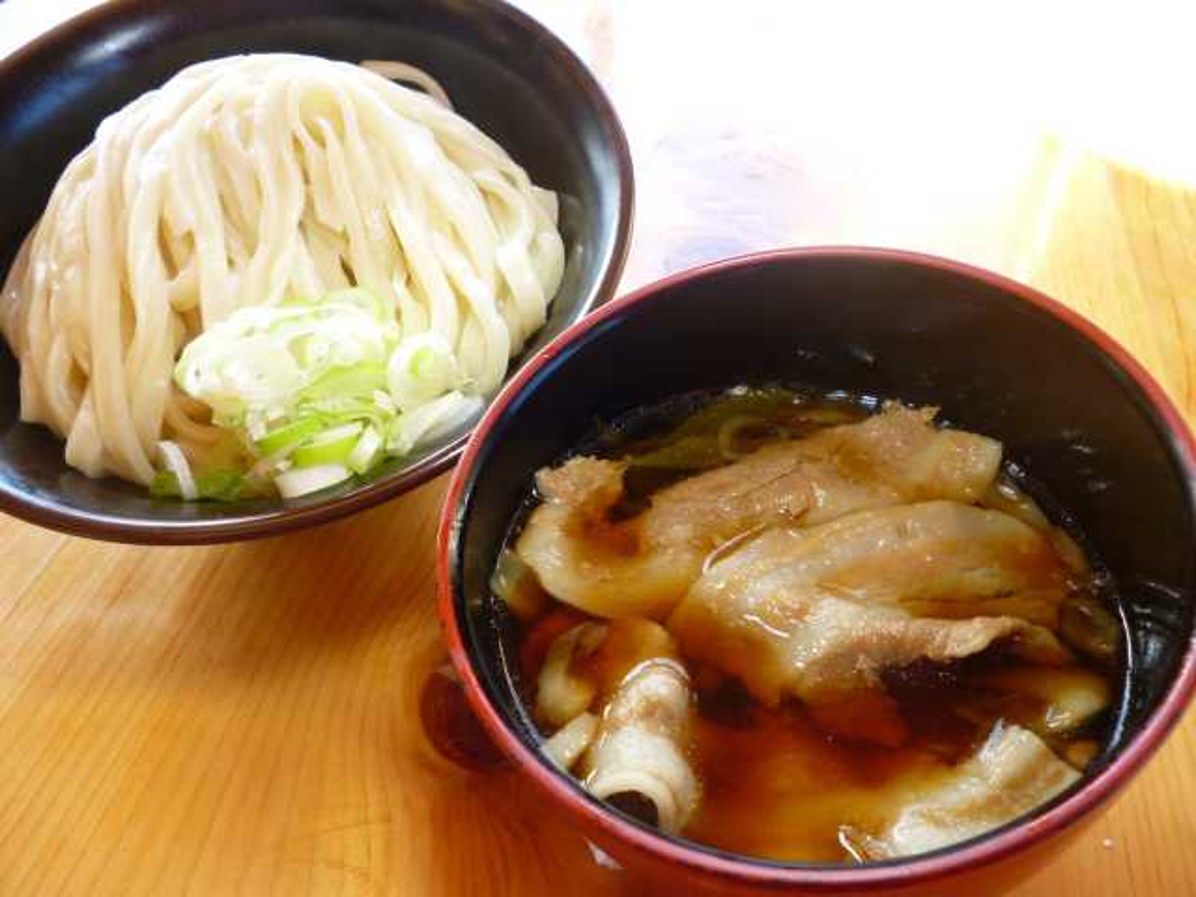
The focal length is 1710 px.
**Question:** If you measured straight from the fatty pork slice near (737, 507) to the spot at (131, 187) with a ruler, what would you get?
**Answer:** They're about 15.6 cm apart.

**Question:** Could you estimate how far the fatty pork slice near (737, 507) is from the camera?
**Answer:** I'd say 27.9 cm.

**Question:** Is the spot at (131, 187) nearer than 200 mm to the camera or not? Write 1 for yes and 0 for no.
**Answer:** 0

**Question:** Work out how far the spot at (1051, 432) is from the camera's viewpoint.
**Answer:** I'd estimate 27.8 cm.

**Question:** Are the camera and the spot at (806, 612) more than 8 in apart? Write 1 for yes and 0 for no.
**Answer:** 1

